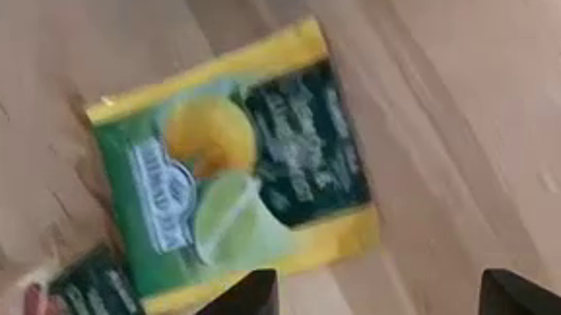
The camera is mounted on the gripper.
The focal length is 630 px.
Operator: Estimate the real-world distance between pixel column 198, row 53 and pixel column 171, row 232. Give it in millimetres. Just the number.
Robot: 54
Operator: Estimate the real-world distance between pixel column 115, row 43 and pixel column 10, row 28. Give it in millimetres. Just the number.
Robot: 40
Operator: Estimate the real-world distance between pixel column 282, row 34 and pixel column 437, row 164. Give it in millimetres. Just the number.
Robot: 59
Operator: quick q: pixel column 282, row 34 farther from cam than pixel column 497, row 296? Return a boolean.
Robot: True
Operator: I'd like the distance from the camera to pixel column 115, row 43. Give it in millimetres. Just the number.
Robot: 202
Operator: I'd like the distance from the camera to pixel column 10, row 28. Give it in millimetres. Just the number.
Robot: 215
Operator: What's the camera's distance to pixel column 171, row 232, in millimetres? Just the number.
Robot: 184
